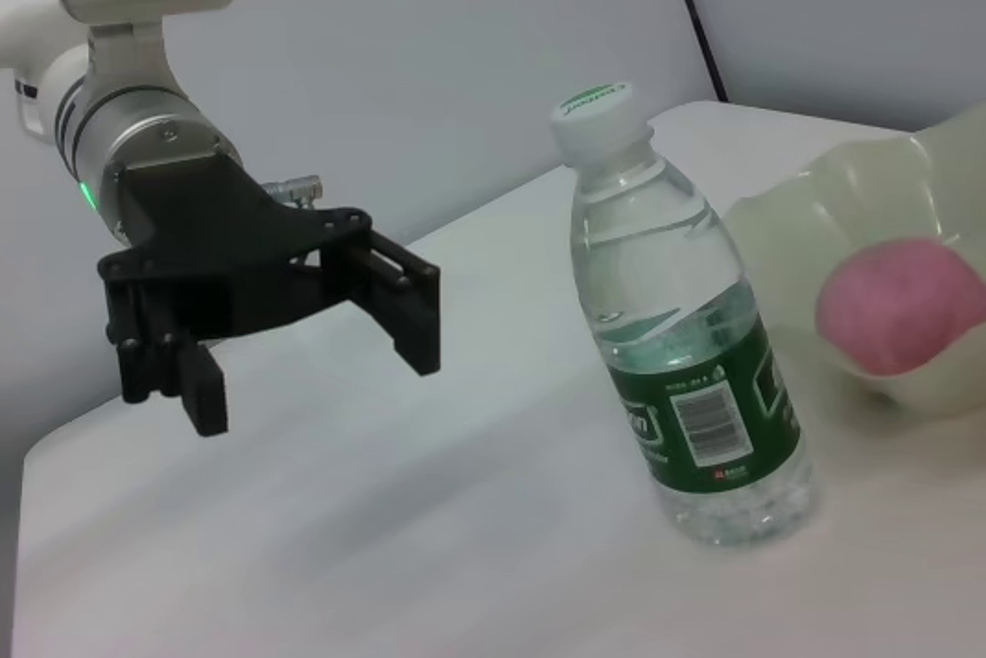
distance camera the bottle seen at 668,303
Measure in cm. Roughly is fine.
39 centimetres
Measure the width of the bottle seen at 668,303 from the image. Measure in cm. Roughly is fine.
6 centimetres
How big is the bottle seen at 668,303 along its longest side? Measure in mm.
178 millimetres
